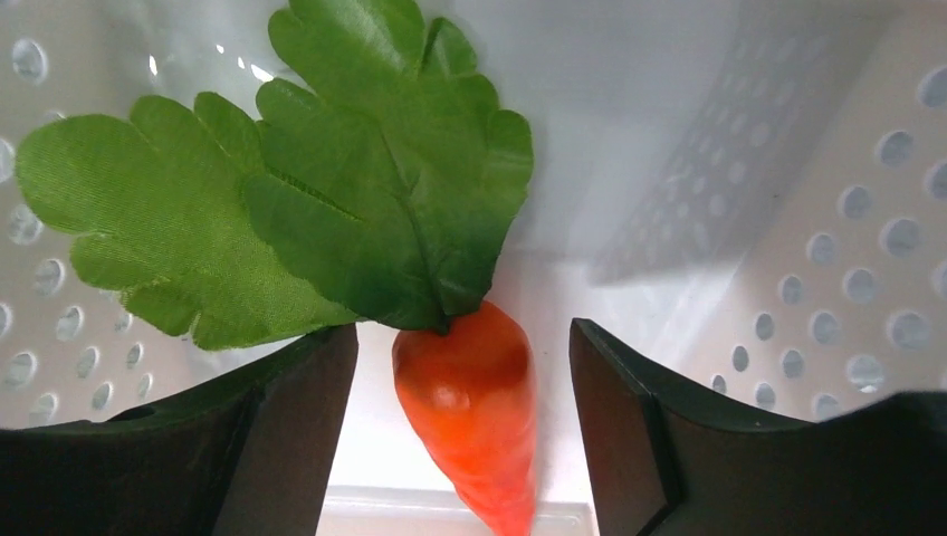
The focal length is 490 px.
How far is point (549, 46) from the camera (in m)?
0.12
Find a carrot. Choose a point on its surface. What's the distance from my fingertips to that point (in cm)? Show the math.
Where the fingertips would meet: at (463, 326), depth ≈ 14.9 cm
Carrot: at (465, 379), depth ≈ 13.5 cm
Forward = object depth - fingertip depth = 13.5 - 14.9 = -1.4 cm
Right of the fingertips ≈ 0.1 cm
Down from the fingertips ≈ 1.3 cm
Straight-line distance = √(forward² + right² + down²) = √((-1.4)² + 0.1² + 1.3²) = 1.9 cm
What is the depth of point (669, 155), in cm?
13.7
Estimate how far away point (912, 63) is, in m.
0.11
